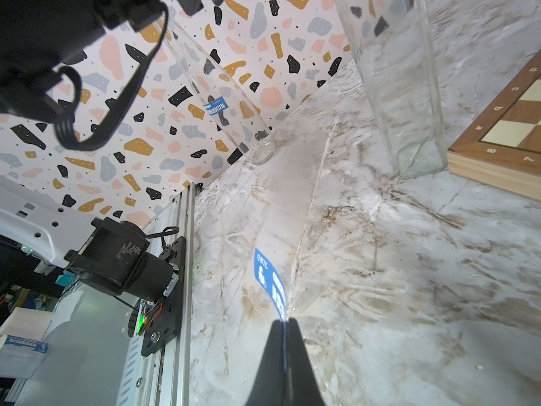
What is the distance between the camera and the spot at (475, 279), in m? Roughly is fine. Around 0.17 meters.
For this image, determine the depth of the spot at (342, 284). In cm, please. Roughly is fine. About 23 centimeters.
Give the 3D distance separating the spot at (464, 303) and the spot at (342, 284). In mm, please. About 99 millimeters.
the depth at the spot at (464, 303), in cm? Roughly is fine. Maybe 16 centimeters.
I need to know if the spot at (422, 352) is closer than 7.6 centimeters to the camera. No.
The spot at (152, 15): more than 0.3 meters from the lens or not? No.
